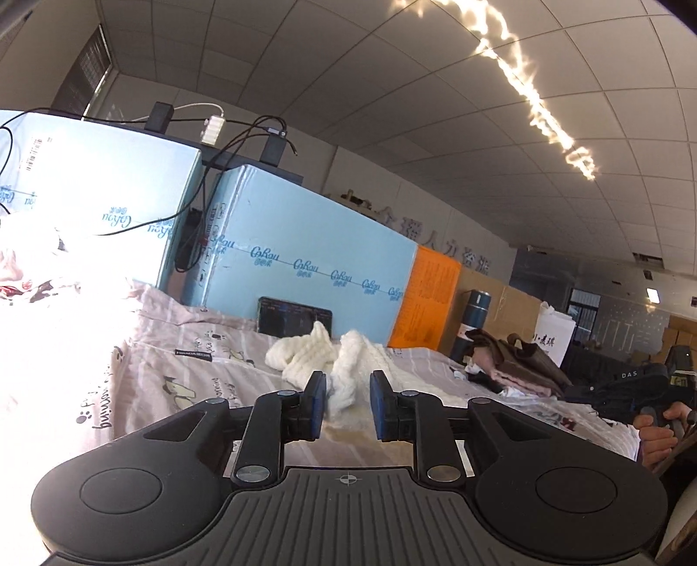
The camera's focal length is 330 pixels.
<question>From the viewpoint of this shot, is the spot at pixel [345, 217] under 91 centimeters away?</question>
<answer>yep</answer>
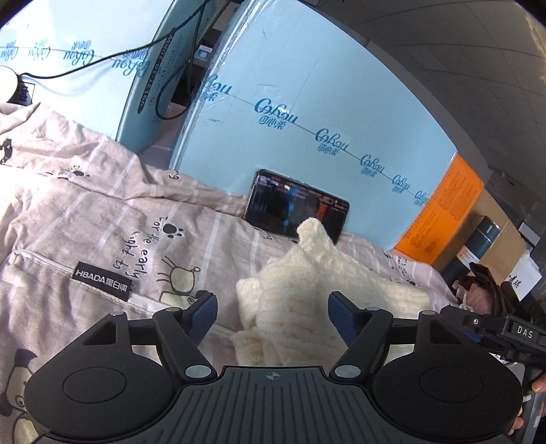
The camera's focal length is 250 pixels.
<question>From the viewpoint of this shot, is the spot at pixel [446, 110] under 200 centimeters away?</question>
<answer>nope</answer>
